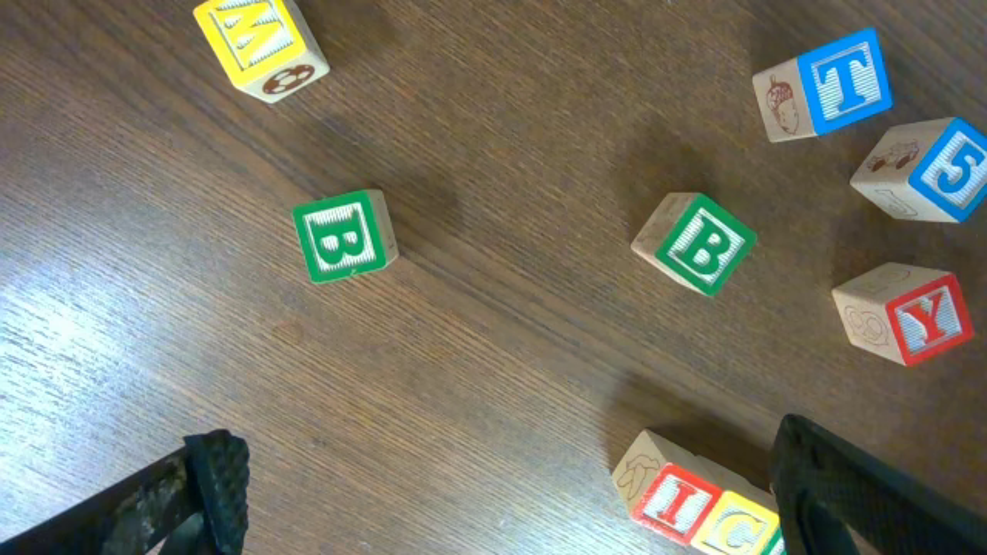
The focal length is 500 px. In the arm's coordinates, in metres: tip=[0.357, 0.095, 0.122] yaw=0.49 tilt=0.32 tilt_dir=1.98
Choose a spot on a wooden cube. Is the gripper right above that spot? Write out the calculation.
Wooden cube: pixel (899, 302)
Going straight down, the gripper lands at: (483, 313)
Offset right in the image: about 0.168 m
Offset up in the image: about 0.011 m
Image right, in the arm's axes = (cos(yaw), sin(yaw)) = (cos(0.49), sin(0.49)) = (0.882, 0.471)
Image up, in the arm's axes = (-sin(yaw), cos(yaw)) = (-0.471, 0.882)
Move = offset right * image right + offset up * image up = 0.168 * (0.882, 0.471) + 0.011 * (-0.471, 0.882) = (0.143, 0.089) m
Target = tip + move = (0.357, 0.095) + (0.143, 0.089) = (0.500, 0.184) m
Distance to move = sqrt(0.143^2 + 0.089^2) = 0.168 m
Lined up (within 0.02 m)? 0.168 >= 0.02, so no
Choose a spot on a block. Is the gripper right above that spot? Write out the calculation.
Block: pixel (919, 178)
Going straight down, the gripper lands at: (483, 313)
Offset right in the image: about 0.168 m
Offset up in the image: about 0.060 m
Image right, in the arm's axes = (cos(yaw), sin(yaw)) = (cos(0.49), sin(0.49)) = (0.882, 0.471)
Image up, in the arm's axes = (-sin(yaw), cos(yaw)) = (-0.471, 0.882)
Move = offset right * image right + offset up * image up = 0.168 * (0.882, 0.471) + 0.060 * (-0.471, 0.882) = (0.120, 0.132) m
Target = tip + move = (0.357, 0.095) + (0.120, 0.132) = (0.477, 0.227) m
Distance to move = sqrt(0.120^2 + 0.132^2) = 0.178 m
Lined up (within 0.02 m)? 0.178 >= 0.02, so no
